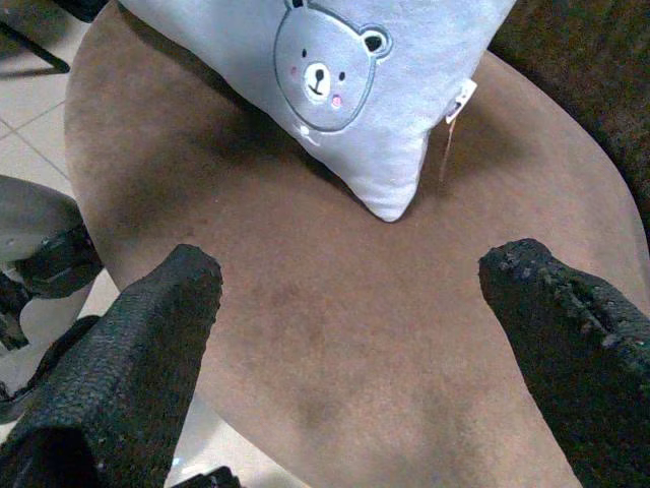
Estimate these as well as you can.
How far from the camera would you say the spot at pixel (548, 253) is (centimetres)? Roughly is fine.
Approximately 9 cm.
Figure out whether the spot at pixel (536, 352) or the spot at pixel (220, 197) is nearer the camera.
The spot at pixel (536, 352).
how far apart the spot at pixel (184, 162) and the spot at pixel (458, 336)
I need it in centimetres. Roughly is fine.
Approximately 24 cm.
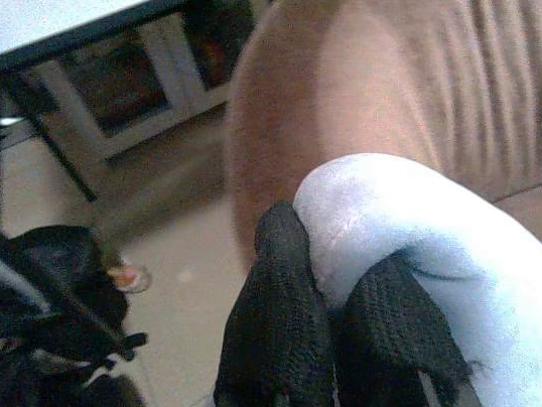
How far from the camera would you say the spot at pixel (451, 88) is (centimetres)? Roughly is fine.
Approximately 45 cm.
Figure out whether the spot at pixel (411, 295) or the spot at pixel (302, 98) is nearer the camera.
The spot at pixel (411, 295).
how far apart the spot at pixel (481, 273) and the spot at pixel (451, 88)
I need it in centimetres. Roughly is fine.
Approximately 43 cm.
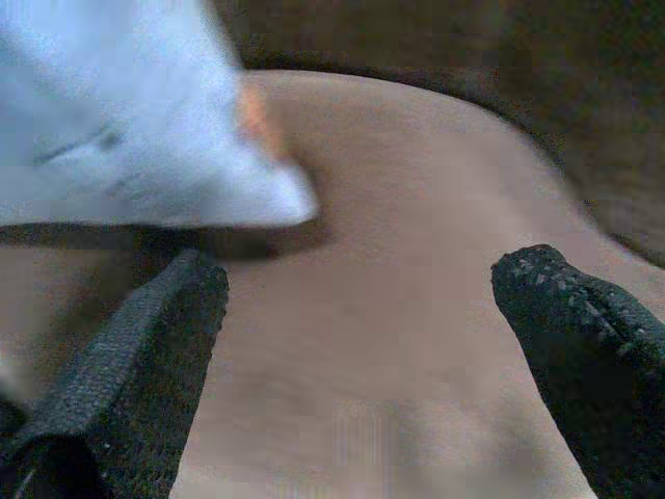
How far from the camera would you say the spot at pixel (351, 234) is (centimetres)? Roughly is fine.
Approximately 35 cm.
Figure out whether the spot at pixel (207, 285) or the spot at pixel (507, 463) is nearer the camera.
The spot at pixel (207, 285).
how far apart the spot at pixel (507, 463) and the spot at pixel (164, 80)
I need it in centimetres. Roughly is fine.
Approximately 29 cm.
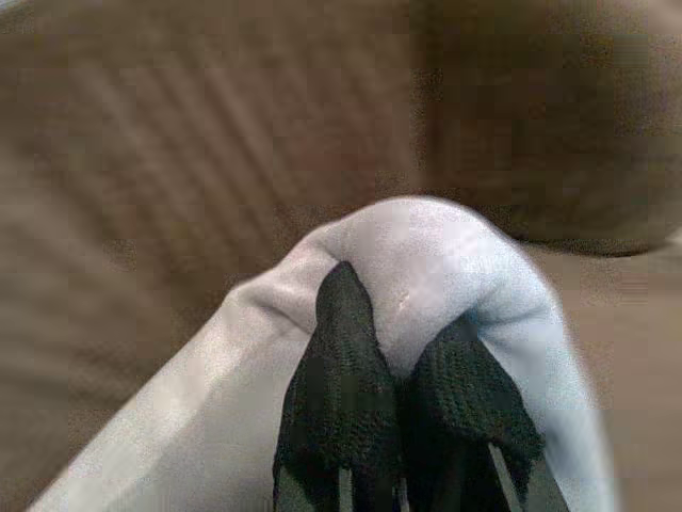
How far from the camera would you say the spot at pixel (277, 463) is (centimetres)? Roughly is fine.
Approximately 6 cm.
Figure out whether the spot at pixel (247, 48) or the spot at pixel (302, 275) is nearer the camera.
The spot at pixel (302, 275).
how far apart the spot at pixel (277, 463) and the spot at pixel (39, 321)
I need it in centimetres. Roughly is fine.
Approximately 37 cm.
